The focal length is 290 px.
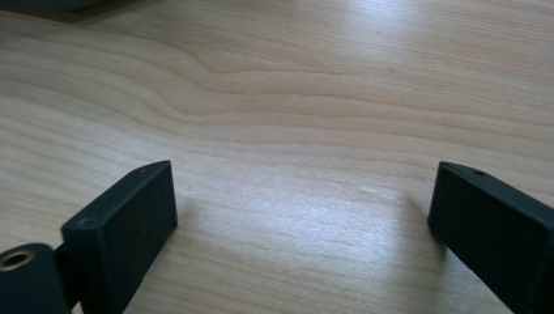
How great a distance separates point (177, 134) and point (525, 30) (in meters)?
0.224

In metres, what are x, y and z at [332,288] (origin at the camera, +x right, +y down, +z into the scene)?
(0.023, 0.053, 0.115)

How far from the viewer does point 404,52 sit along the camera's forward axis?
17.3cm

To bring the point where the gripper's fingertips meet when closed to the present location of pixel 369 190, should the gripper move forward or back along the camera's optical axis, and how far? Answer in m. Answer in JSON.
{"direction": "forward", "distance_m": 0.022}

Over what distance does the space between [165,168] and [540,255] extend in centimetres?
9.7

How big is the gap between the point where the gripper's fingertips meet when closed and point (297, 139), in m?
0.038

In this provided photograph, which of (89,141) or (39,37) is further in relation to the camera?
(39,37)

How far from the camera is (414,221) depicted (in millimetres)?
127

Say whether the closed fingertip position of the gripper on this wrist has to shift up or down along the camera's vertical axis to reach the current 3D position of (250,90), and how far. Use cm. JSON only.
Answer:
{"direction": "up", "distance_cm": 4.4}

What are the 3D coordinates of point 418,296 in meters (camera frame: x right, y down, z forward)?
(0.057, 0.056, 0.113)

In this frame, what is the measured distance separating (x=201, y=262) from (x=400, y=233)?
8.7cm

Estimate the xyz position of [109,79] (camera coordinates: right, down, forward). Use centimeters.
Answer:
(-9.8, -4.6, 16.6)

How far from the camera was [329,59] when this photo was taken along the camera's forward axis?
17.1 cm

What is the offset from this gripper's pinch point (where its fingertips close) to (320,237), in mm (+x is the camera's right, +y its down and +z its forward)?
(10, 29, 12)

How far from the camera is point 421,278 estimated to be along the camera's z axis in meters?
0.116

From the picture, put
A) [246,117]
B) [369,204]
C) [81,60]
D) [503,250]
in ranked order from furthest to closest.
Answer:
1. [81,60]
2. [246,117]
3. [369,204]
4. [503,250]

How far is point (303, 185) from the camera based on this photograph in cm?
13.6

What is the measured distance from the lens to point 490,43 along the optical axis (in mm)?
176

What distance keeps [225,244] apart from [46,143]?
0.110m

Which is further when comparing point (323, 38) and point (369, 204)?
point (323, 38)

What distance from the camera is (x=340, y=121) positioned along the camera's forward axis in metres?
0.151

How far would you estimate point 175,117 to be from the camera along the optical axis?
0.152 meters

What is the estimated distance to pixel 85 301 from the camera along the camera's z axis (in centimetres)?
6.4

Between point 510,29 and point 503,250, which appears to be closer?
point 503,250

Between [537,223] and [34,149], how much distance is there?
0.200 metres

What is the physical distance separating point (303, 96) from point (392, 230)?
8.3 cm

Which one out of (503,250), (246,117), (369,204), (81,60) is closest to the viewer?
(503,250)
